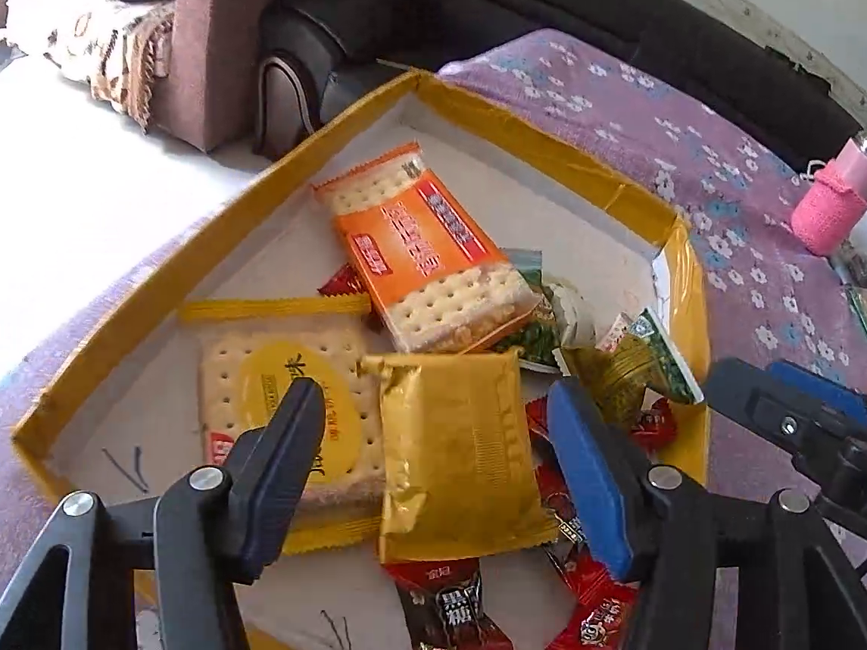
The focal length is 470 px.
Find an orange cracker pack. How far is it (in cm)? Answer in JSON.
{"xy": [443, 285], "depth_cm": 18.8}
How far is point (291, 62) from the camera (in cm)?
118.8
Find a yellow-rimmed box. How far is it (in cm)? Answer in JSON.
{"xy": [115, 416], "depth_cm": 14.1}
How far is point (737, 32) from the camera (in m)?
1.23
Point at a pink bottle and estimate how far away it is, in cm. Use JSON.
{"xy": [834, 204], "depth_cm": 39.4}
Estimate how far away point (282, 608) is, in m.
0.12
